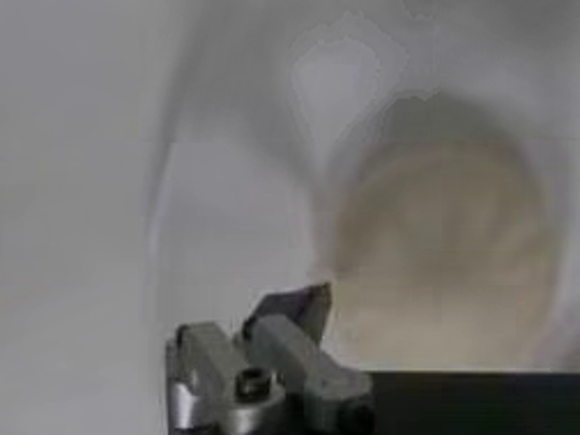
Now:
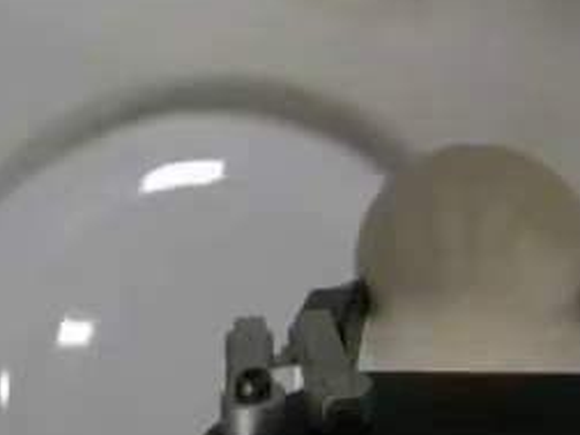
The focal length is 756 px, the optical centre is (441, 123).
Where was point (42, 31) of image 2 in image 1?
out of view
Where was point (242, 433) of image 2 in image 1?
on the gripper
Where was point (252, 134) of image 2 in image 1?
out of view
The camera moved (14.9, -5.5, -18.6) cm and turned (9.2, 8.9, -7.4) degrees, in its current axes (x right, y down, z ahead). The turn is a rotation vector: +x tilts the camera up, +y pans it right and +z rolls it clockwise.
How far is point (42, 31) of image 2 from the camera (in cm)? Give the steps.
In image 1: out of view, so can't triangulate
Depth ≈ 44.0 cm
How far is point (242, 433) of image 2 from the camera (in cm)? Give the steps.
In image 1: it moves with the camera, so can't triangulate
Depth ≈ 14.1 cm
